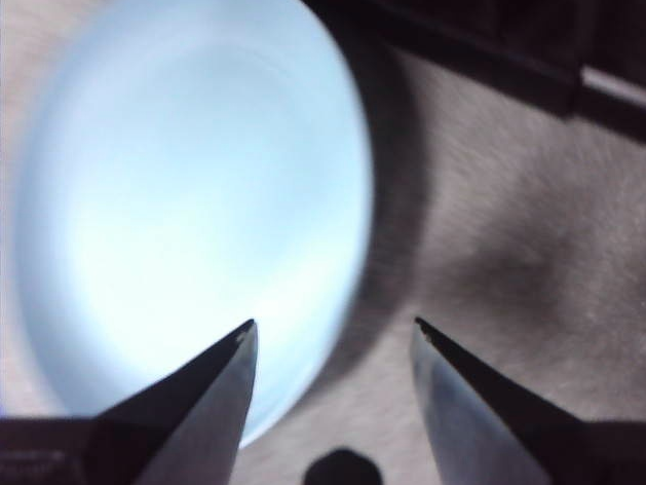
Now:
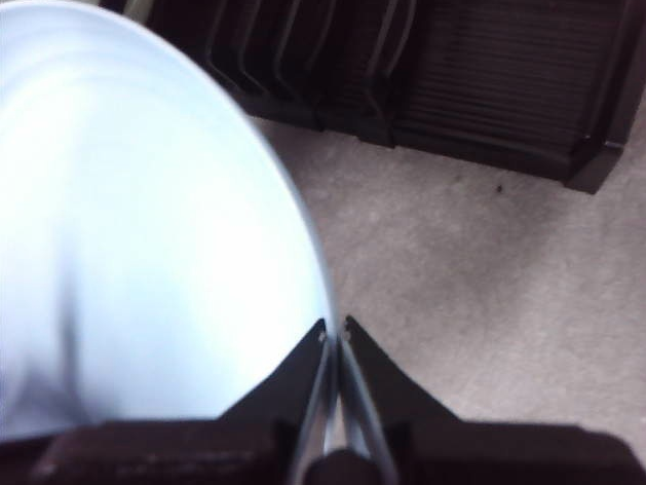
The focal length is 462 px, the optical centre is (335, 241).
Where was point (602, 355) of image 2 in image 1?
out of view
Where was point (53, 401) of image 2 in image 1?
out of view
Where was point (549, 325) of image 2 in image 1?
out of view
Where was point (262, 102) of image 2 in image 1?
[425, 22]
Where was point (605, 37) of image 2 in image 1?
out of view
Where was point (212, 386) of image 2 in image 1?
out of view
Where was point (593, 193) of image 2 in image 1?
out of view
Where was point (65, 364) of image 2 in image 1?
out of view
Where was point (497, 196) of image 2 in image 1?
out of view
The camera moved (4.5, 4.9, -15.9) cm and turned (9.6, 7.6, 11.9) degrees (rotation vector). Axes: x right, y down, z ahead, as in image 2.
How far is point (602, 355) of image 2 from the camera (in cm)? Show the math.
Match in image 1: out of view, so can't triangulate
Depth by eye ≈ 24.3 cm
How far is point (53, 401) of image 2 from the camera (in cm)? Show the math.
Match in image 1: out of view, so can't triangulate
Depth by eye ≈ 20.6 cm
